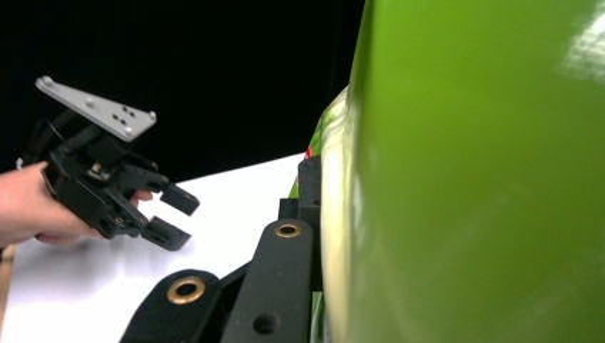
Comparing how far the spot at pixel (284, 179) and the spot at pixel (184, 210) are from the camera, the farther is the spot at pixel (284, 179).
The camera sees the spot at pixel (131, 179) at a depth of 31.7 cm.
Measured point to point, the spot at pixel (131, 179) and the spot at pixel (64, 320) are 13.8 cm apart.
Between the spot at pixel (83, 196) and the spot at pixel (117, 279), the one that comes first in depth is the spot at pixel (83, 196).
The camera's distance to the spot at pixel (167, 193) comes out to 34.1 cm.
